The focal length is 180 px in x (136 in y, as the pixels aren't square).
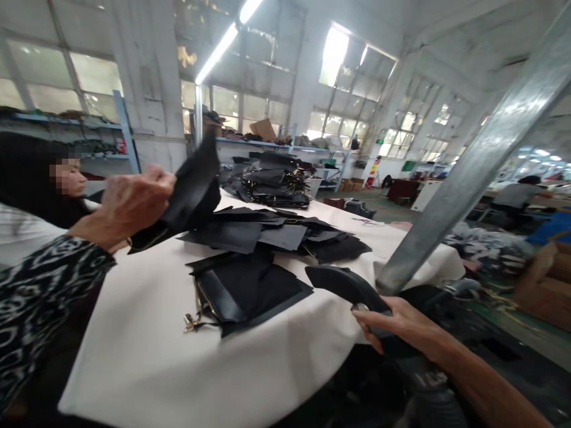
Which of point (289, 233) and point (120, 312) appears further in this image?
point (289, 233)

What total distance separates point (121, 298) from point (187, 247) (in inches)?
10.04

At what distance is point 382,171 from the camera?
650.9 cm

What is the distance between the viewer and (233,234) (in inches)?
22.81

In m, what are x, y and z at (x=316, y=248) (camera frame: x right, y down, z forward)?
(0.095, 0.147, 0.598)

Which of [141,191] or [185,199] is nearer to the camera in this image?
[141,191]

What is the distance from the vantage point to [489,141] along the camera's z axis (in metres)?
0.33

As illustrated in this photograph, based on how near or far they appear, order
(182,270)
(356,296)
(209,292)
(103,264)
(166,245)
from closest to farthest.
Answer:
(103,264) → (356,296) → (209,292) → (182,270) → (166,245)

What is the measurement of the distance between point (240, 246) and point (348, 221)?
0.70m

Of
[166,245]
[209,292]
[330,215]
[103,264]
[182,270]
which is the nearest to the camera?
[103,264]

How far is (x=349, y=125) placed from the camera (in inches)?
214.96

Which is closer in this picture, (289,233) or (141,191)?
(141,191)

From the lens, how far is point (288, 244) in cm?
54.2

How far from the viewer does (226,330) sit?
324 millimetres

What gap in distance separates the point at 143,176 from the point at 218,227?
423mm

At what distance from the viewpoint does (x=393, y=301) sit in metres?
0.28

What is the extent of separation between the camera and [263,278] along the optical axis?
1.531ft

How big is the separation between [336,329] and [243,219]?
1.570ft

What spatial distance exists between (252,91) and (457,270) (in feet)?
13.08

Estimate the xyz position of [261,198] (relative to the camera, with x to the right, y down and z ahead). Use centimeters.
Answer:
(-16.7, -13.5, 123.7)

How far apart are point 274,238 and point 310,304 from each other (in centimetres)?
24.5

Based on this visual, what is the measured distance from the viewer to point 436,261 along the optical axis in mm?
751

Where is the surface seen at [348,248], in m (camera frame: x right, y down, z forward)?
(0.210, 0.156, 0.651)
